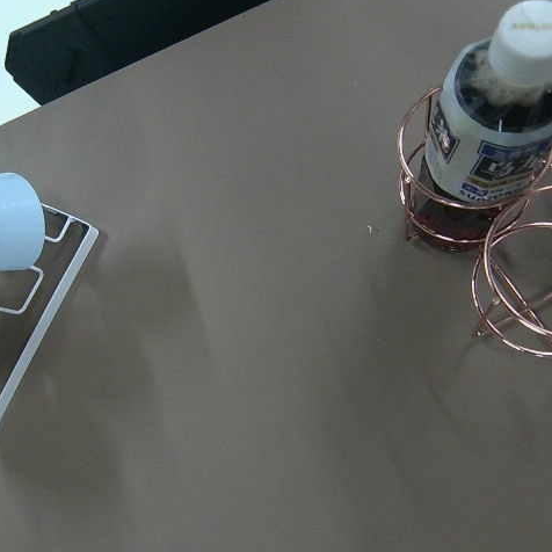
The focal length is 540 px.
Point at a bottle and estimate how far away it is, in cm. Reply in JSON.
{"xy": [509, 93], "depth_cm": 23.4}
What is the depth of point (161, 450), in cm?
42.6
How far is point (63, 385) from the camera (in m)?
0.464
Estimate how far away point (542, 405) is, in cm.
36.8
